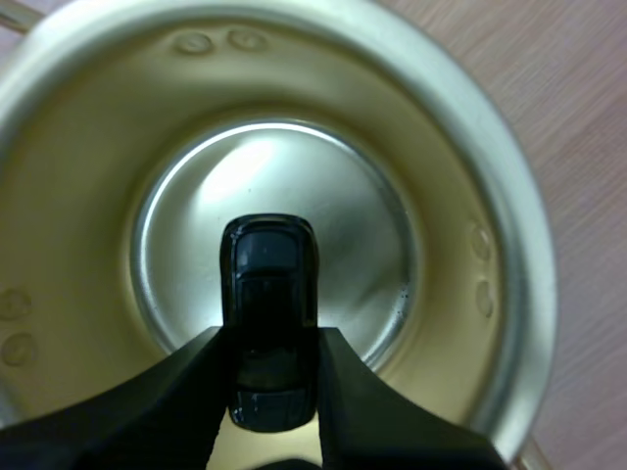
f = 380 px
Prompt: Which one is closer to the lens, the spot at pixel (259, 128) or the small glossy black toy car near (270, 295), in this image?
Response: The small glossy black toy car near (270, 295)

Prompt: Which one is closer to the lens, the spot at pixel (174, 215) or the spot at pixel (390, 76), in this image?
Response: The spot at pixel (390, 76)

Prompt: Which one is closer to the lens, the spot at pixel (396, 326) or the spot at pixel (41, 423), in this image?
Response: The spot at pixel (41, 423)

